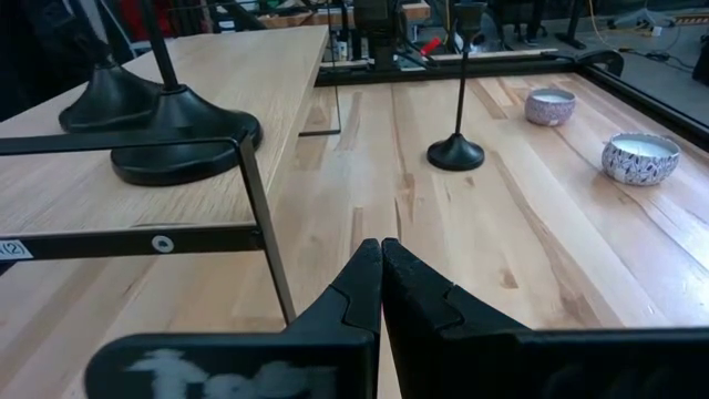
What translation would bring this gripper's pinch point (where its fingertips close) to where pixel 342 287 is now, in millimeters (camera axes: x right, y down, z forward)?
(-12, 0, -35)

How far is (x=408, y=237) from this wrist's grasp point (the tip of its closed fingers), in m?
0.23

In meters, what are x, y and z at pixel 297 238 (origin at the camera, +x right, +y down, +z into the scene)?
(-0.052, 0.038, 0.341)

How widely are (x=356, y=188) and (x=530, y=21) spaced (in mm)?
4769

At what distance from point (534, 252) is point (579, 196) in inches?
4.20

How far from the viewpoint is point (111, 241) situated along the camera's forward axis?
0.12 meters

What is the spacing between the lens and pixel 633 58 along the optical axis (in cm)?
338.9

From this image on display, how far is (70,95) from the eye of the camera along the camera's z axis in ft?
0.89

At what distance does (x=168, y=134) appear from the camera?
0.347ft

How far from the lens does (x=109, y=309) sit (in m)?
0.28

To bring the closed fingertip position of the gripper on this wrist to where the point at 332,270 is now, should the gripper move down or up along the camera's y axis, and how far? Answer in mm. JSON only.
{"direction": "down", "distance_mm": 42}

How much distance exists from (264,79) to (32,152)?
181 mm

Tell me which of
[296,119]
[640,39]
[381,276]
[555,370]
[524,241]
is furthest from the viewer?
[640,39]

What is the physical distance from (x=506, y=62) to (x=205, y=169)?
71.3 cm

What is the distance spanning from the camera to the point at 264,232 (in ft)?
0.41

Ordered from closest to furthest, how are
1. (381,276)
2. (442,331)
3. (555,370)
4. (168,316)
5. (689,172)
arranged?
(555,370) < (442,331) < (381,276) < (168,316) < (689,172)

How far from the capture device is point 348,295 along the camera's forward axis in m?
0.07

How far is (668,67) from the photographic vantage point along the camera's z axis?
307.8 cm

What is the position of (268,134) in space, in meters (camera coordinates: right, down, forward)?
(-0.043, -0.032, 0.185)

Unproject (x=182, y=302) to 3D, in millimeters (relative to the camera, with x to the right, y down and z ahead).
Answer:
(-135, 82, 286)

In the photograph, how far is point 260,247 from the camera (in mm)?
126

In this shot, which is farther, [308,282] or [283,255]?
[283,255]

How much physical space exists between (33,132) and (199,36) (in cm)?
28.8

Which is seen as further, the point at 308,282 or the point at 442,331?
the point at 308,282

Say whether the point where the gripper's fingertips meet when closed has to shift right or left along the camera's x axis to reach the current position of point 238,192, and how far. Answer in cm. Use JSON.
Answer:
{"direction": "left", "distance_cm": 5.5}

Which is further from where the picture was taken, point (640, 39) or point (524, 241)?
point (640, 39)

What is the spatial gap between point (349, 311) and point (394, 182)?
35.0 centimetres
